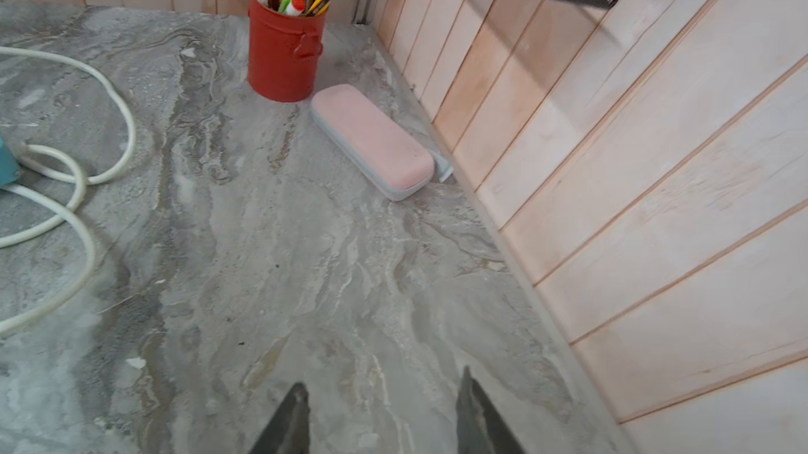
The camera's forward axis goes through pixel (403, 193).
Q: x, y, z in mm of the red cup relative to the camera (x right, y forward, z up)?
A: (-128, 455, 156)
